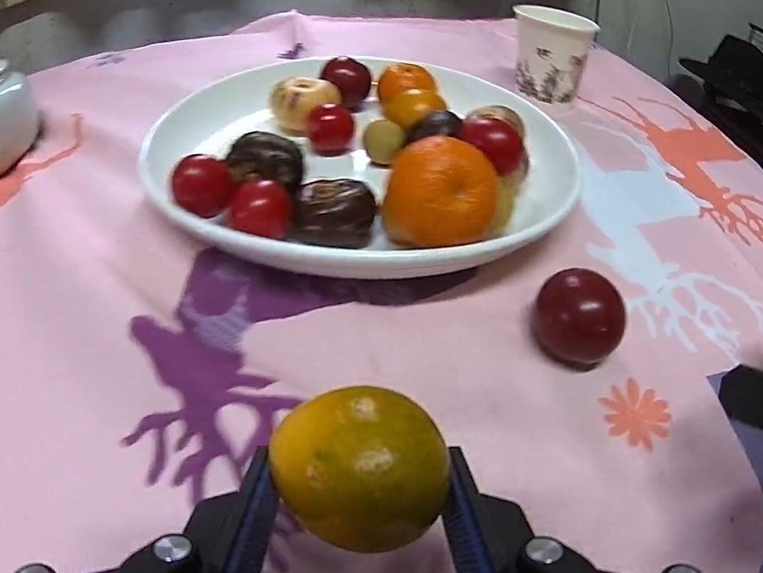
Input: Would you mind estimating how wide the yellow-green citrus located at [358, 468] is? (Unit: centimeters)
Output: The yellow-green citrus located at [358, 468] is roughly 3.8 cm across.
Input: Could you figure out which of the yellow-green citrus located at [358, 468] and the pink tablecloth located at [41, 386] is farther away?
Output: For the yellow-green citrus located at [358, 468] versus the pink tablecloth located at [41, 386], the deeper object is the pink tablecloth.
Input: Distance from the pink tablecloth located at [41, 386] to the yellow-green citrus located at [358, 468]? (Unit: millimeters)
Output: The pink tablecloth located at [41, 386] lies at a distance from the yellow-green citrus located at [358, 468] of about 158 mm.
